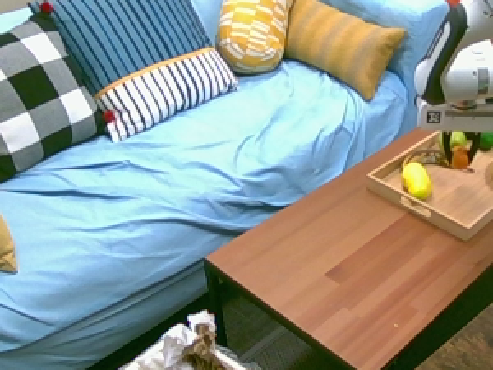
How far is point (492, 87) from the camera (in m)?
1.26
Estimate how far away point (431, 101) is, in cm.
126.5
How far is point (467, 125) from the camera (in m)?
1.44
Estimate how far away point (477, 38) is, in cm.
111.3
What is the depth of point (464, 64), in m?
1.25
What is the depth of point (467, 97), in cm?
127.0
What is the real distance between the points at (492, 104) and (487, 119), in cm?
4.7
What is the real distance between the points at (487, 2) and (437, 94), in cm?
22.3
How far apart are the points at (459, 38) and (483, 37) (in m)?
0.04
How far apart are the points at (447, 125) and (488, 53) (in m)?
0.23
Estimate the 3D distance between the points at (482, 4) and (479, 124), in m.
0.40
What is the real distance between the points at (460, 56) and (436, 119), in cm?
29.5
